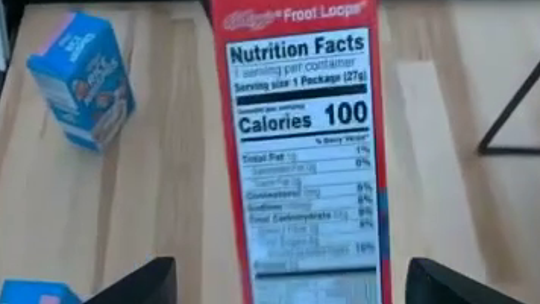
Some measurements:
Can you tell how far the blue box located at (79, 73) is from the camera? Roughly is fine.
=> The scene depth at the blue box located at (79, 73) is 427 mm.
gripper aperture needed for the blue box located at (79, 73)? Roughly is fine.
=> In reality, the blue box located at (79, 73) is 80 mm wide.
